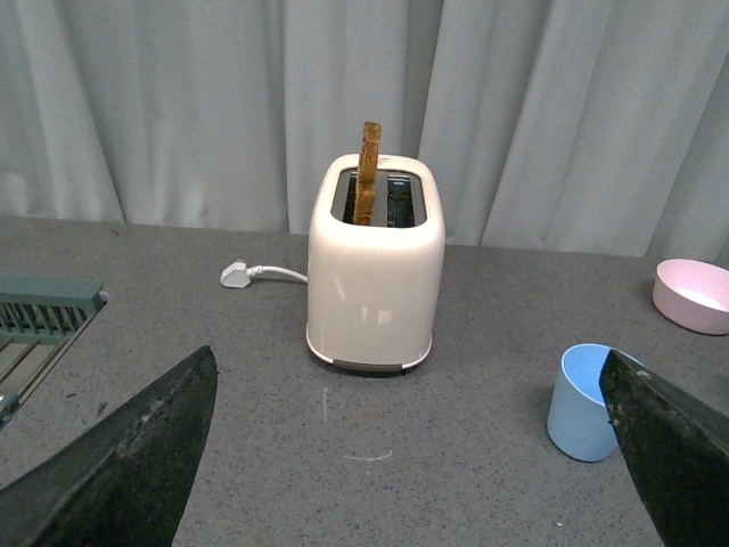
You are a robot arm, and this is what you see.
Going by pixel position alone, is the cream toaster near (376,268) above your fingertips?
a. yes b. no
a

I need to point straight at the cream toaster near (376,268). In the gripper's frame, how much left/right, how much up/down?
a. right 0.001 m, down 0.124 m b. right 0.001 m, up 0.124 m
a

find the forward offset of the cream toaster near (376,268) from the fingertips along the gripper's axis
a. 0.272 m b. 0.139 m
a

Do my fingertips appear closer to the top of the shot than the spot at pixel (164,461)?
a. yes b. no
a

